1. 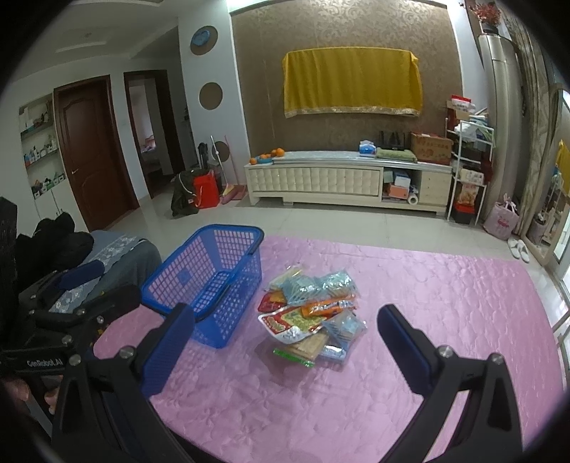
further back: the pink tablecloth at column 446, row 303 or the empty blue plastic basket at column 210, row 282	The empty blue plastic basket
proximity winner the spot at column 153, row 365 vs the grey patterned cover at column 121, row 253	The spot at column 153, row 365
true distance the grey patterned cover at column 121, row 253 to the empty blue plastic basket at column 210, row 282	20.6 inches
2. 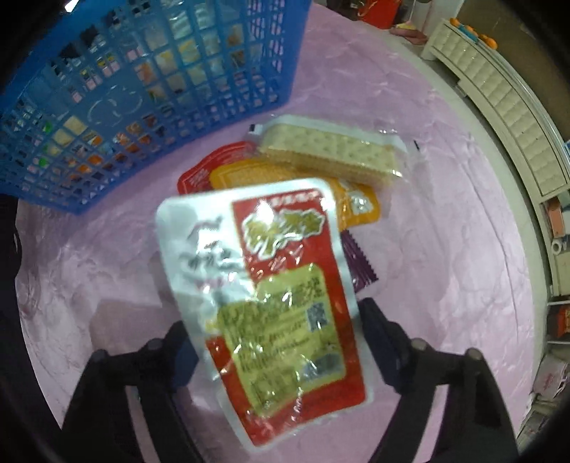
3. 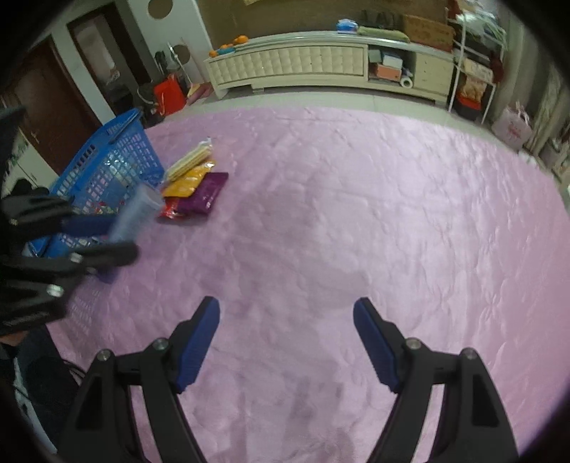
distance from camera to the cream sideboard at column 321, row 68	40.8 inches
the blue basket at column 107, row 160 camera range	7.3 inches
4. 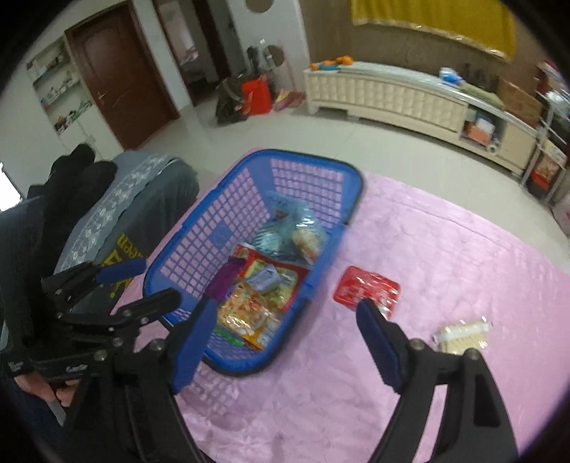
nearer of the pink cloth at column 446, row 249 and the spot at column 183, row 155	The pink cloth at column 446, row 249
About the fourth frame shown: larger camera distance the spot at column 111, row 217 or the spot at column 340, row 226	The spot at column 111, row 217
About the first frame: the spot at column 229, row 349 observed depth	14.1 inches
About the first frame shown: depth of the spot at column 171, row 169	131.2 inches
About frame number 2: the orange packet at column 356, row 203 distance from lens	5.0 inches
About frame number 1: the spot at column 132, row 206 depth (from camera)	97.6 inches
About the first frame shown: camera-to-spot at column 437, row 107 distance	47.2 inches
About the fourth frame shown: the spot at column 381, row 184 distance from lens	14.7 inches
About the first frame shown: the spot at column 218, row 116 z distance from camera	72.9 inches
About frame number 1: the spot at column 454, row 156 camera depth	46.2 inches
